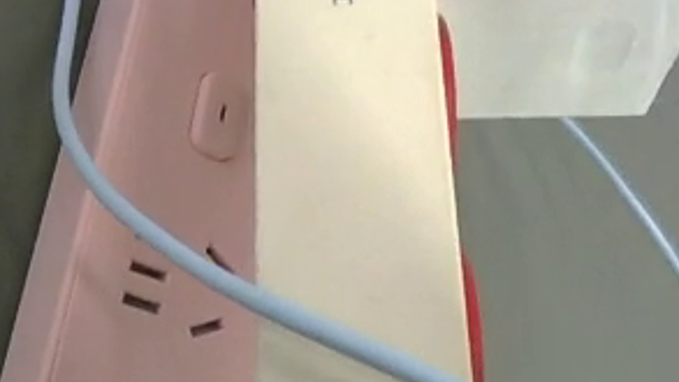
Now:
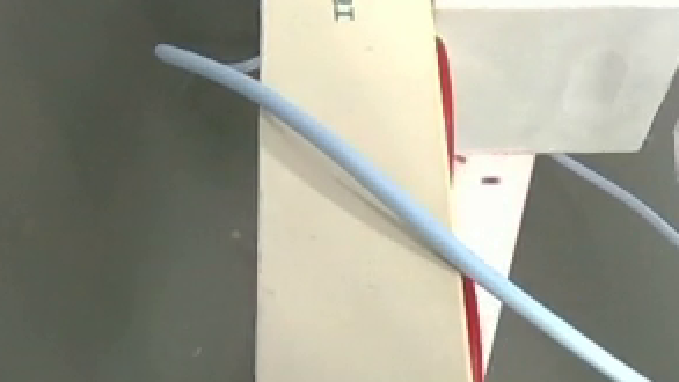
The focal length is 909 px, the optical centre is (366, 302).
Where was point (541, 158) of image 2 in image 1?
hidden
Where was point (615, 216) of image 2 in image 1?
hidden
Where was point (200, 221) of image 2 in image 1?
out of view
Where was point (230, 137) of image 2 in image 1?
out of view
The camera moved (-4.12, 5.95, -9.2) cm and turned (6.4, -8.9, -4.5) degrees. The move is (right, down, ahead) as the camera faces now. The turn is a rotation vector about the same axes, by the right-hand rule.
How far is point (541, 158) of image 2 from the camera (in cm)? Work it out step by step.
Match in image 1: hidden, so can't triangulate
Depth ≈ 32.3 cm
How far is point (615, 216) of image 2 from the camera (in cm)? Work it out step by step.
Match in image 1: hidden, so can't triangulate
Depth ≈ 33.9 cm
